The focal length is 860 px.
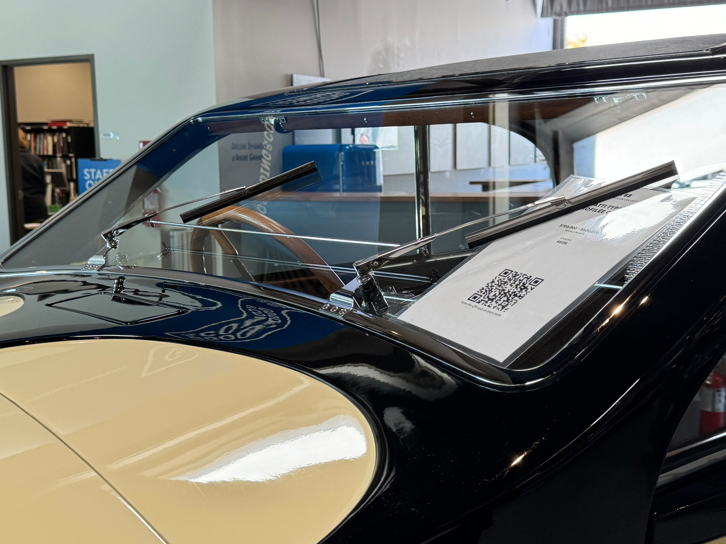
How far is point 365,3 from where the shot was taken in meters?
7.29

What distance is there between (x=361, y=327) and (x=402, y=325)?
39mm

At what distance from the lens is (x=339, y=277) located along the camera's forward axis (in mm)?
1137

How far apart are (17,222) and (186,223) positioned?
581 centimetres

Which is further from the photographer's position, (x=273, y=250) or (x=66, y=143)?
(x=66, y=143)

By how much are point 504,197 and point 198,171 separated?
0.51 metres

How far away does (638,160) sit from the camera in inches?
38.2

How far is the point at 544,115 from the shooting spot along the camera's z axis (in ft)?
3.43

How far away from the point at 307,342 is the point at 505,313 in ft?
0.60

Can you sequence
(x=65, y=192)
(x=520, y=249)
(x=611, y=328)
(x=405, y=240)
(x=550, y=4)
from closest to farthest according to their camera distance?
(x=611, y=328)
(x=520, y=249)
(x=405, y=240)
(x=65, y=192)
(x=550, y=4)

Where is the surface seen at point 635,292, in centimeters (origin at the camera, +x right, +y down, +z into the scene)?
(22, 2, 68)

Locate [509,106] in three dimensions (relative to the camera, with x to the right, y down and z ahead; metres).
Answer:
(0.18, -0.20, 1.04)

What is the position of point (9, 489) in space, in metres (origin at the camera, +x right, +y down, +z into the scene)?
(-0.23, 0.14, 0.56)

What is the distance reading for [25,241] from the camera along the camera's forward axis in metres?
1.46

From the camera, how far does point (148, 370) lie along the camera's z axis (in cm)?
76

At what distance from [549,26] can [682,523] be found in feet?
43.1

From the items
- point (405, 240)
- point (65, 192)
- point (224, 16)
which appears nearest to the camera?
point (405, 240)

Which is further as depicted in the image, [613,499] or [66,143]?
[66,143]

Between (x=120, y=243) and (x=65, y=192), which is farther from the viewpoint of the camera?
(x=65, y=192)

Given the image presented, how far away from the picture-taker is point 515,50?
10952mm

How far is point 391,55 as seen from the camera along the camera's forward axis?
790 cm

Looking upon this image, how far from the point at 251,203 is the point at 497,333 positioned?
0.67 metres

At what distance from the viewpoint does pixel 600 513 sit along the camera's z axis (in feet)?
1.94
